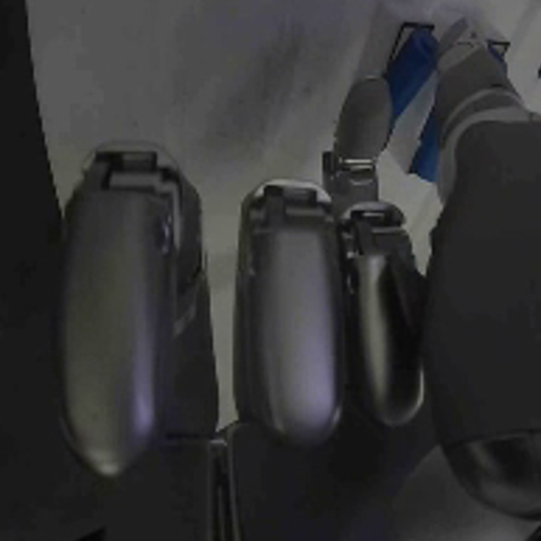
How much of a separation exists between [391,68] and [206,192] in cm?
8.7

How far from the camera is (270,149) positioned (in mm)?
157

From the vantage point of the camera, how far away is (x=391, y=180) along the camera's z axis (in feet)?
0.709

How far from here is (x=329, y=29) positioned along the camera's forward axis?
0.412 ft

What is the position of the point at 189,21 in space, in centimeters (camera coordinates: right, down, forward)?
(-2.7, -5.6, 10.3)

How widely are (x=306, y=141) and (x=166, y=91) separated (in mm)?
69

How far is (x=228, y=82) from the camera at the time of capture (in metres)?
0.124

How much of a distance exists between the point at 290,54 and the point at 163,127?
4.9 centimetres

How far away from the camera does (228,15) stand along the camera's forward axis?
10.7 cm

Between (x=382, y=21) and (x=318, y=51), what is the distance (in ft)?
0.097

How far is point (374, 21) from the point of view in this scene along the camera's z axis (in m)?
0.129

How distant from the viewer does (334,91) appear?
14.9 centimetres

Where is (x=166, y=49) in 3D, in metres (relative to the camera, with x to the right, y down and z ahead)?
(-0.034, -0.050, 0.106)

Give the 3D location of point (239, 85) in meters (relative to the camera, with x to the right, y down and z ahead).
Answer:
(-0.013, -0.050, 0.127)

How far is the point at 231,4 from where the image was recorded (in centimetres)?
10.5

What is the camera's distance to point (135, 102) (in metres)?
0.114
